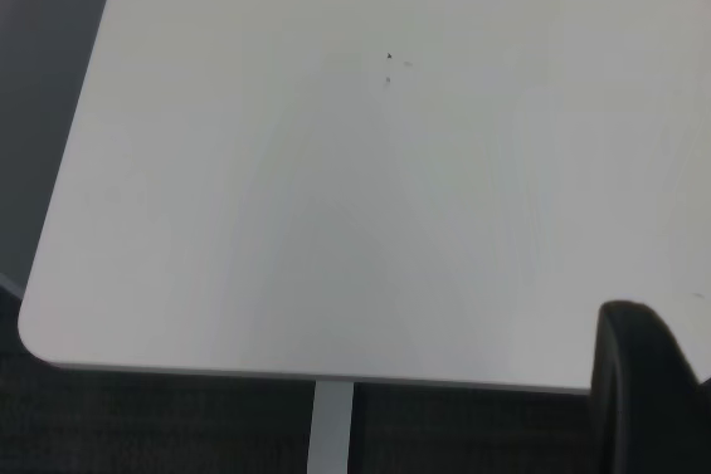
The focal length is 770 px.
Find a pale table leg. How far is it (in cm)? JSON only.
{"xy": [331, 431], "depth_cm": 114.9}
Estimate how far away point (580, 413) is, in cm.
118.4
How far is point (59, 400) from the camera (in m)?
1.185
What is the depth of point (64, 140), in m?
1.047
